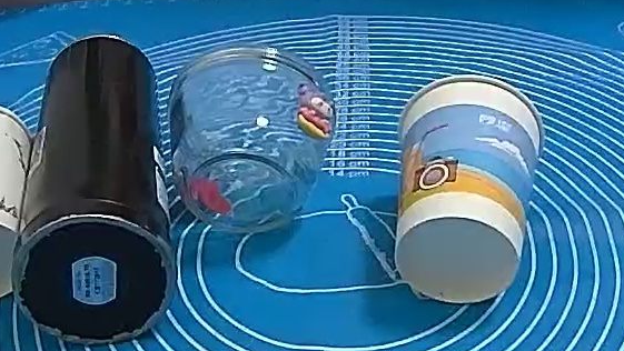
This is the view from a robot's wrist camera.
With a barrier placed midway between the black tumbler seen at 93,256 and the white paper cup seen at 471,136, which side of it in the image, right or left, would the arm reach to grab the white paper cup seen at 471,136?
right
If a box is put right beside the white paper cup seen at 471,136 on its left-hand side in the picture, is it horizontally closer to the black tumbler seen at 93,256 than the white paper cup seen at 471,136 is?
yes
